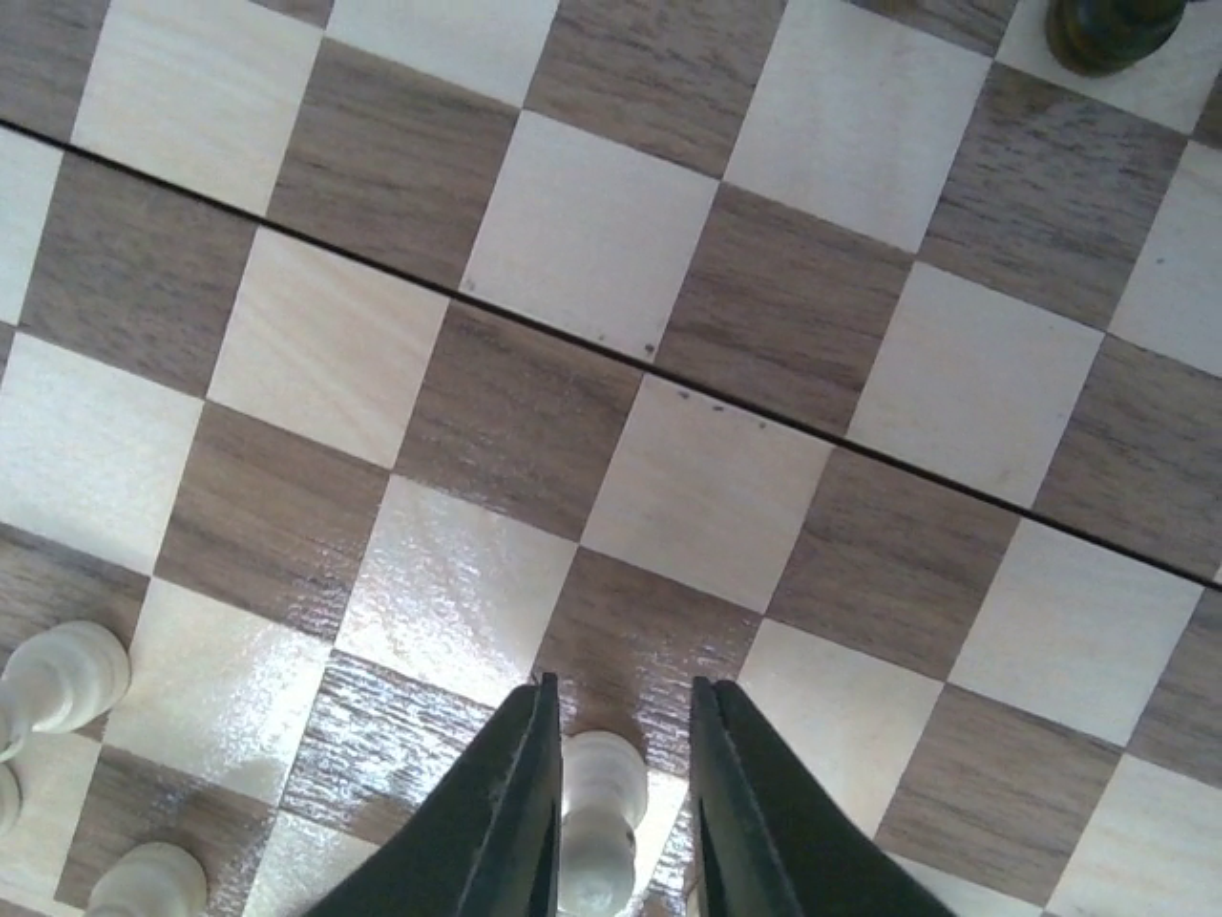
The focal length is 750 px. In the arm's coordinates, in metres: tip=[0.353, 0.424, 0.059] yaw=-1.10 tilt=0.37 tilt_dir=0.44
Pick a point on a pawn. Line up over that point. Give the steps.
Pawn: pixel (159, 879)
Where the gripper would land: (622, 663)
Offset right in the image: about -0.074 m
Offset up in the image: about -0.034 m
Image right, in the arm's axes = (cos(yaw), sin(yaw)) = (cos(-1.10), sin(-1.10)) = (0.454, -0.891)
Image up, in the arm's axes = (-sin(yaw), cos(yaw)) = (0.891, 0.454)
Move = offset right * image right + offset up * image up = -0.074 * (0.454, -0.891) + (-0.034) * (0.891, 0.454) = (-0.064, 0.050) m
Target = tip + move = (0.353, 0.424) + (-0.064, 0.050) = (0.289, 0.474) m
Length of the move = sqrt((-0.064)^2 + 0.050^2) = 0.081 m
Lined up already (within 0.02 m)? 0.081 >= 0.02, so no
